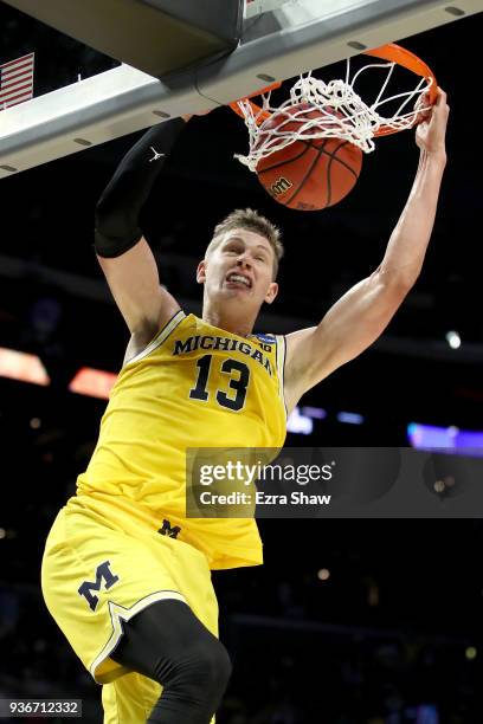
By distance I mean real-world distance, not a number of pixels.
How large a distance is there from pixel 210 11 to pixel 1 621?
10.8 metres

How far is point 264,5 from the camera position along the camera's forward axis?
318 cm

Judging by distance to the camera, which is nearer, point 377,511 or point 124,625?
point 124,625

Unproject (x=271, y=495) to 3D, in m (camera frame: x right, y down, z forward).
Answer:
(0.20, 0.86, 7.33)

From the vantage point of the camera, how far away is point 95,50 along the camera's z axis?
3428 mm

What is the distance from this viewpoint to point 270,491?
677 centimetres

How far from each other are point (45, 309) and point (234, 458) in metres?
11.4

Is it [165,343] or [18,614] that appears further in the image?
[18,614]

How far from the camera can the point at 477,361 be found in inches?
672

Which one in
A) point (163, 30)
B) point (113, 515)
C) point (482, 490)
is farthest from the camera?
point (482, 490)

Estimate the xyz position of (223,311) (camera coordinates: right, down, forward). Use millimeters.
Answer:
(-72, -196, 4410)

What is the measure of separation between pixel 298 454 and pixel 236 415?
994cm

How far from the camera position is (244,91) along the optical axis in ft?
10.8

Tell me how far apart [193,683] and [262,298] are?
1.77 m

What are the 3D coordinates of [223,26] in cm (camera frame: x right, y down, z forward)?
(-5, -94, 317)

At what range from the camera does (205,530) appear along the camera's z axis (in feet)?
12.8

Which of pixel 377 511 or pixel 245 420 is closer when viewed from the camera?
pixel 245 420

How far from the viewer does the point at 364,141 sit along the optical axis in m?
4.21

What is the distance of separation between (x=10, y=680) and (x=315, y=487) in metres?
4.02

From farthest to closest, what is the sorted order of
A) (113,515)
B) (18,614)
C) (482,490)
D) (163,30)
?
(482,490) → (18,614) → (113,515) → (163,30)

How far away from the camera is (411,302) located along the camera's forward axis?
53.5 ft

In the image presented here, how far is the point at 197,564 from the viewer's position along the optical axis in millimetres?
3834

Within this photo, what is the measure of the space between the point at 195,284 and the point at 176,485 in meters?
11.7
